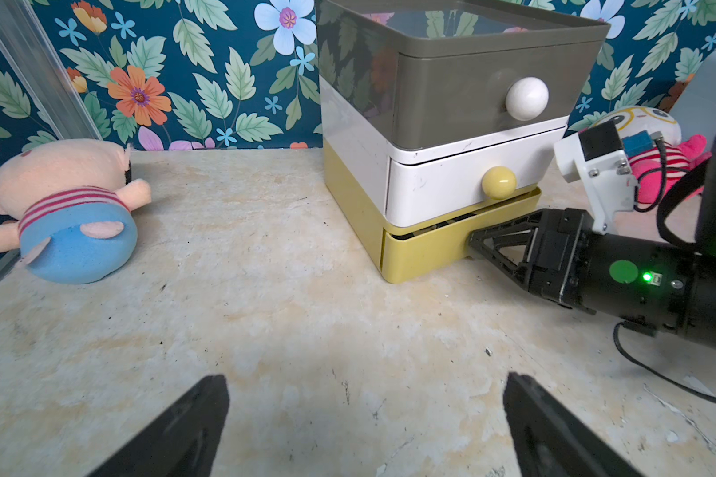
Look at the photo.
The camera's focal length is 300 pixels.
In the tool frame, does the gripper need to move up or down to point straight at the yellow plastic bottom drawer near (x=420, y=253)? down
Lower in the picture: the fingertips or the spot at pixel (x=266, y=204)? the fingertips
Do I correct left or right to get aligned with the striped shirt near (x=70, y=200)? left
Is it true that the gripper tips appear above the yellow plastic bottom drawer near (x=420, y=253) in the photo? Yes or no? no
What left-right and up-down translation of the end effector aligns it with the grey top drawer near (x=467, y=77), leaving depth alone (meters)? right: 0.068m and up: 0.078m
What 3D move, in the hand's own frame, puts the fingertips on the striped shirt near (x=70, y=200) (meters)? left: 0.283m, down: 0.022m and forward: 0.195m
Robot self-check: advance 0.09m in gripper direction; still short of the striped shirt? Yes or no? yes
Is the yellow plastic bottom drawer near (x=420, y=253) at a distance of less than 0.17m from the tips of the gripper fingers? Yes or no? no
